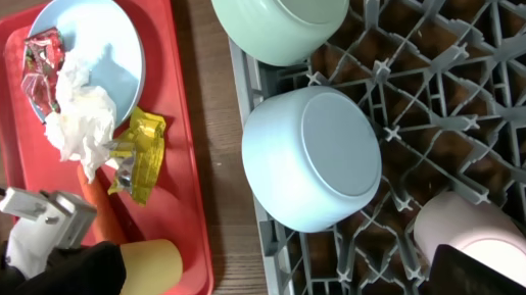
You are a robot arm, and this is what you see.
**If the gripper moves left in the camera's view, relative to the yellow snack wrapper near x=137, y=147 is it heading away from it or toward it?
(A) away from it
(B) toward it**
B

**Would panning the wrist camera slightly left bring the white tissue nearer the image centre?
(A) yes
(B) no**
A

**Drag the yellow snack wrapper horizontally toward the nearest side edge of the frame. Which of its sides is at the back, right or left?
(A) left
(B) right**
B

**Moving the white tissue away from the photo's centre by pushing: which side is the pusher on, left or right?
(A) right
(B) left**
A

